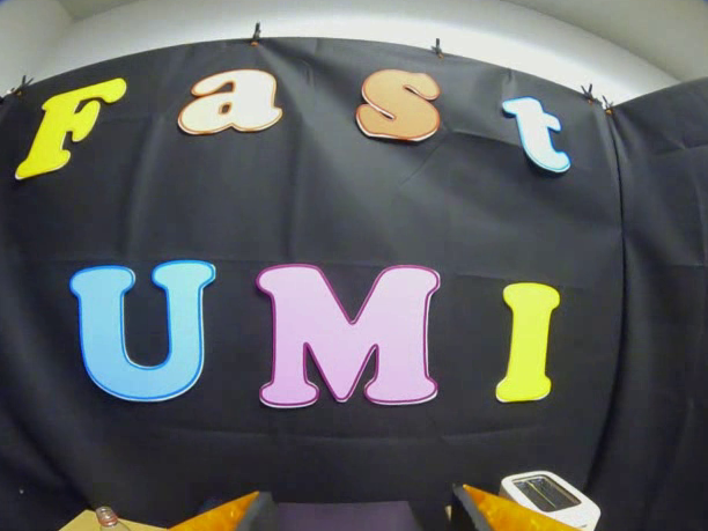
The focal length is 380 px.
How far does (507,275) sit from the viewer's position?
0.77m

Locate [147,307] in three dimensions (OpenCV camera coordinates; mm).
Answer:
(-414, 77, 679)

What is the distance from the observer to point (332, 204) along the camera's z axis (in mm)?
754

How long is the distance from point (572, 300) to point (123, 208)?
1.03 m

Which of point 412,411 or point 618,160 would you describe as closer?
point 412,411

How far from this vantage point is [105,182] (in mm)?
717

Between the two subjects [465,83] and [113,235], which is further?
[465,83]

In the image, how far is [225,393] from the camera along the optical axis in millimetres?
664

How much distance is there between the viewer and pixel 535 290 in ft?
2.52

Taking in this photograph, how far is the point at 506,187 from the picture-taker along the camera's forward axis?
810mm

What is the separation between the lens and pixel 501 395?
724 millimetres

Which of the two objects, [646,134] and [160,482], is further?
[646,134]

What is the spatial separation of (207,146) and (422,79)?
54.0 cm

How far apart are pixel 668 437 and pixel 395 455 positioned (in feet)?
2.28

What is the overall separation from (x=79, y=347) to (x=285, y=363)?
18.40 inches

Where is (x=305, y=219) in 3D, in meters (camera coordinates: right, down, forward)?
(-0.094, -0.107, 0.744)

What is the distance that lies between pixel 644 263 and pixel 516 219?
0.39 metres

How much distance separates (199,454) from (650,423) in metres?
1.07

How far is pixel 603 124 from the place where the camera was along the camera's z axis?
0.89 m

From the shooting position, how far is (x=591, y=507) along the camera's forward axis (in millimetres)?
378

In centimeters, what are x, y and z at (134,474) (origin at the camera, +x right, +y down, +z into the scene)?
(-49.1, 48.8, 60.0)
